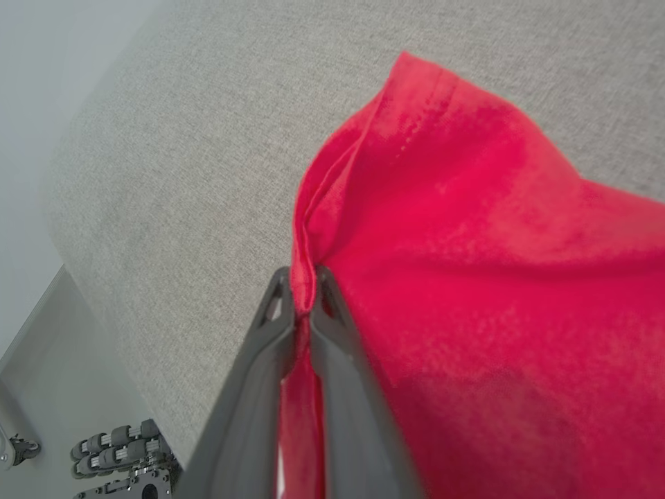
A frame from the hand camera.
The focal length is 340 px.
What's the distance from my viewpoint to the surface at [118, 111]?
29 centimetres
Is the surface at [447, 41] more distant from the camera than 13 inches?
no
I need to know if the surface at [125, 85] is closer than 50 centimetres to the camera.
yes
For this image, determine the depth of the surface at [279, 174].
19 centimetres
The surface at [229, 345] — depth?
17 centimetres
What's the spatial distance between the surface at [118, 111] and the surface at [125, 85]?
4 centimetres
